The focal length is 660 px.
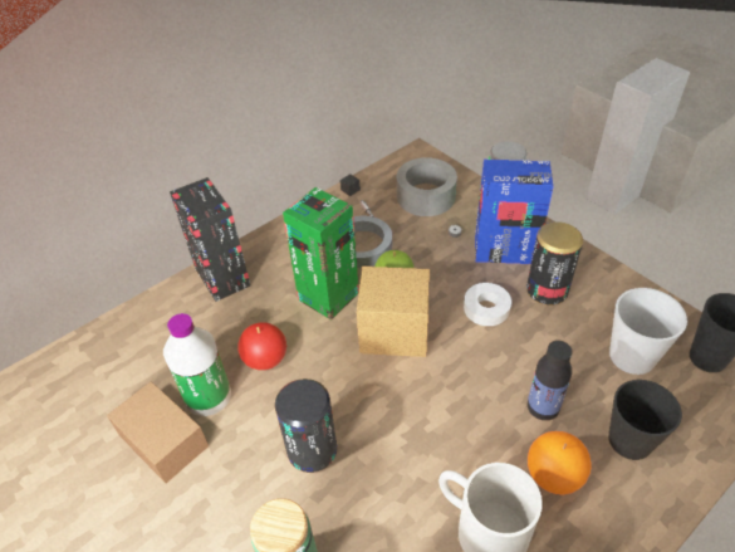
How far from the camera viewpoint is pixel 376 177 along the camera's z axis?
1249 mm

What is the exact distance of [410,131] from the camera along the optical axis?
2.80 meters

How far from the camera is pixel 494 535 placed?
682 mm

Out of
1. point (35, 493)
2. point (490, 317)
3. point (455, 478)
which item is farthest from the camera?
point (490, 317)

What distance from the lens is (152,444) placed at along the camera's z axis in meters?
0.82

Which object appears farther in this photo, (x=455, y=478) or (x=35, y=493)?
(x=35, y=493)

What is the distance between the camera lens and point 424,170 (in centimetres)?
120.9

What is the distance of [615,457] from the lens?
841 millimetres

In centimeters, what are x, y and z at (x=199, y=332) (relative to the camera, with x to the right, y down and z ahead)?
(-21.2, 7.1, 83.1)

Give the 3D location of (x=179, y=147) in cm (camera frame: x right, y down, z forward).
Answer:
(-79.4, -54.1, 277.8)

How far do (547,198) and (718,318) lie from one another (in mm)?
292

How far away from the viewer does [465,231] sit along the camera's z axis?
1.14 metres

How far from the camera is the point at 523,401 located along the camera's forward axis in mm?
902

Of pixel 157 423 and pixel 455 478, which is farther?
pixel 157 423

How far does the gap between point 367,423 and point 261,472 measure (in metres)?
0.15

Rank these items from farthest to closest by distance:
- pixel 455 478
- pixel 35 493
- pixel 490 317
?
pixel 490 317, pixel 35 493, pixel 455 478

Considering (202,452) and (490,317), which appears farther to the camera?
(490,317)

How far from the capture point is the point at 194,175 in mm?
2645

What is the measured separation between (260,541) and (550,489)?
0.35 metres

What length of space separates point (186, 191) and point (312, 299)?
24.7 centimetres

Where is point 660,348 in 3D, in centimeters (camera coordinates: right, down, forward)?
(38.8, 9.7, 86.4)

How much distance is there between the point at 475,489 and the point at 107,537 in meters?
0.45

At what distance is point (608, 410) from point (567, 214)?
1623mm
